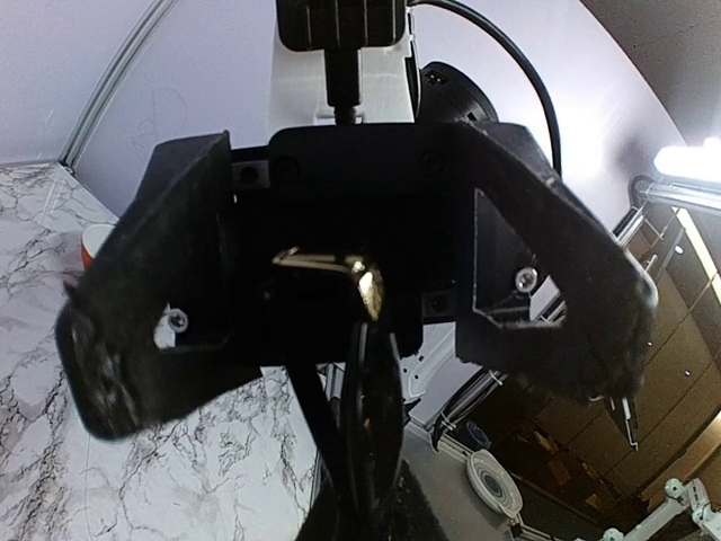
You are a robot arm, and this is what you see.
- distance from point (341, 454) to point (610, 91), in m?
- 0.857 m
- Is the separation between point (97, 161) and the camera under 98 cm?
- yes
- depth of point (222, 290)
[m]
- 0.091 m
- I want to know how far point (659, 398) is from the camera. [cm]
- 286.3 cm
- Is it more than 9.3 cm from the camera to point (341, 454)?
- no
